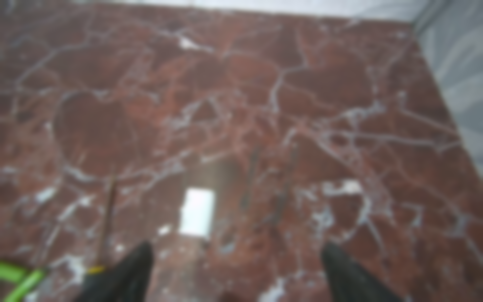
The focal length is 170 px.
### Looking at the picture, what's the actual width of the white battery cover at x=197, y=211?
~4.2 cm

